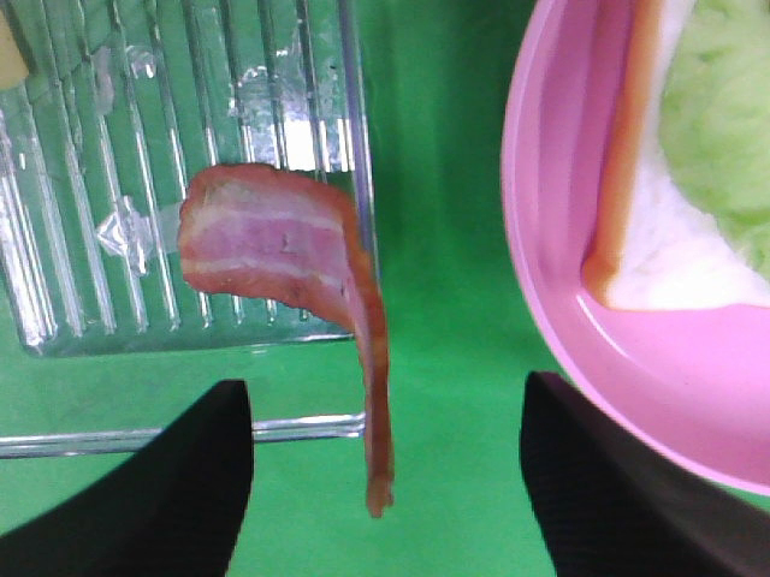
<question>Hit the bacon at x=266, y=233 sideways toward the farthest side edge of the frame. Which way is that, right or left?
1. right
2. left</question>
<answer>1.</answer>
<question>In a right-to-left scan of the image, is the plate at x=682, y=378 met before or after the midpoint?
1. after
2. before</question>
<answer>2.</answer>
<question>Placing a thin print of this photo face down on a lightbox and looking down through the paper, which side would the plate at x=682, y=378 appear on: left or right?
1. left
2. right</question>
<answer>1.</answer>
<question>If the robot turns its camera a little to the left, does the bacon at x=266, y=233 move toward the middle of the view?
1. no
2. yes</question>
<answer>2.</answer>
